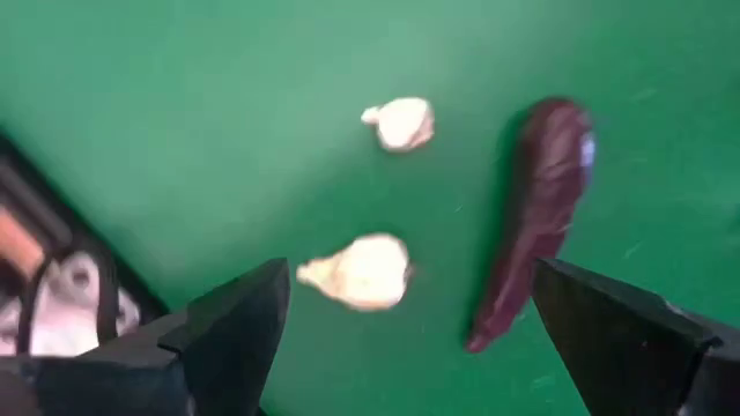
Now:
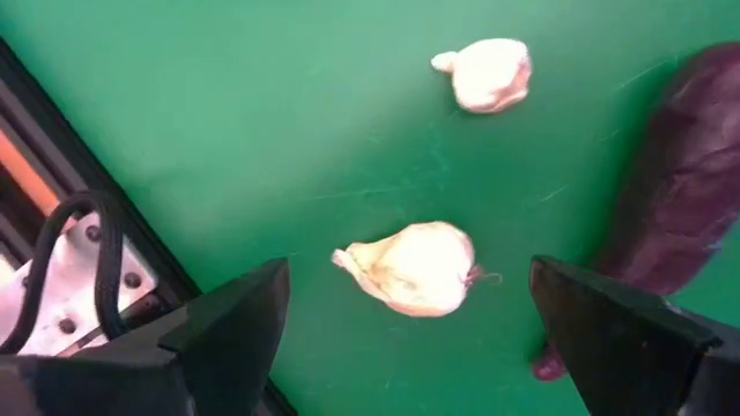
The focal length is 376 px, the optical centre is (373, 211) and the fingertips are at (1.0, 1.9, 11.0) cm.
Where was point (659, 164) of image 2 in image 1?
[524, 177]
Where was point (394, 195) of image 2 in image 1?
[341, 216]
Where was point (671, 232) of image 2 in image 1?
[536, 223]
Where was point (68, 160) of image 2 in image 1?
[52, 211]
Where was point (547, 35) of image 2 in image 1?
[442, 94]
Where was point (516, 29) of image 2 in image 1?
[420, 90]
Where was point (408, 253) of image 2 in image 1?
[359, 259]
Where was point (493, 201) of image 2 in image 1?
[418, 214]
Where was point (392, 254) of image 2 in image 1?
[346, 262]
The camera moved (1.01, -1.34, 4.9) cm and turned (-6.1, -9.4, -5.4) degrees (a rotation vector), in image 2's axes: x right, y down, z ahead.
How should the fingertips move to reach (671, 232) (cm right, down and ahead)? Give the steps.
Match in image 1: (536, 223)
Lens distortion: small
Without the rotation = (536, 223) rotated by (6.1, 9.4, 5.4) degrees = (615, 202)
Parallax in x = 615 − 671 = -56 px
Pixels from centre = 615 − 373 = 242 px
Depth = (focal length × move right − pixels from centre × move ahead) ÷ parallax = (376 × 1.01 − 242 × 4.9) ÷ (-56) = (379.76 − 1185.8) ÷ (-56) = -806.04 ÷ (-56) = 14.4 cm
Right of the camera ≈ 11.6 cm
Down from the camera ≈ 0.8 cm
Offset = (right, down, depth) − fingertips = (11.6, 0.8, 14.4) − (1.0, 1.9, 11.0) = (10.6, -1.1, 3.4) cm
Between the fingers? no
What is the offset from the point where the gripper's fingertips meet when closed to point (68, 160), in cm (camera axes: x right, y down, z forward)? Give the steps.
Match in image 1: (52, 211)
Lens distortion: small
Without the rotation = (52, 211) rotated by (6.1, 9.4, 5.4) degrees = (147, 149)
Parallax in x = 147 − 68 = 79 px
Pixels from centre = 147 − 373 = -226 px
Depth = (focal length × move right − pixels from centre × move ahead) ÷ parallax = (376 × 1.01 − (-226) × 4.9) ÷ 79 = (379.76 − (-1107.4)) ÷ 79 = 1487.16 ÷ 79 = 18.8 cm
Right of the camera ≈ -15.4 cm
Down from the camera ≈ -2.6 cm
Offset = (right, down, depth) − fingertips = (-15.4, -2.6, 18.8) − (1.0, 1.9, 11.0) = (-16.4, -4.5, 7.8) cm
Between the fingers? no
